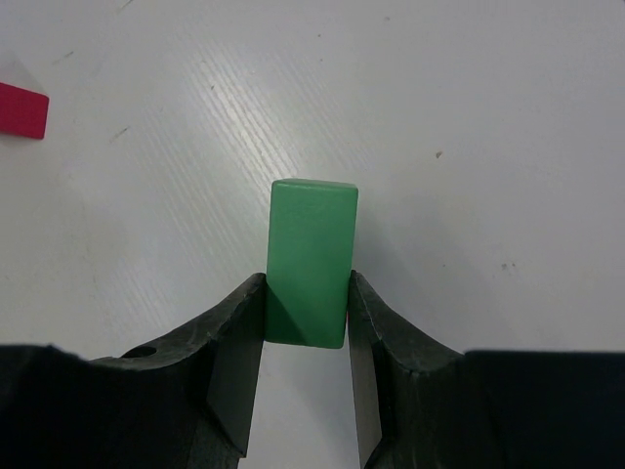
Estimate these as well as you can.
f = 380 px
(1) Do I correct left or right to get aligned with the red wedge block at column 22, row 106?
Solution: Left, no doubt.
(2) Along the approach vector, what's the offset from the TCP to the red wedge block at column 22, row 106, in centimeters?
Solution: Estimated 13.6 centimeters.
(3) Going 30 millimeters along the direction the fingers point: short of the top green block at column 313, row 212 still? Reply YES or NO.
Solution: NO.
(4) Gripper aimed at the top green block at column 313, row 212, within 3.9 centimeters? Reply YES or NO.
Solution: YES.
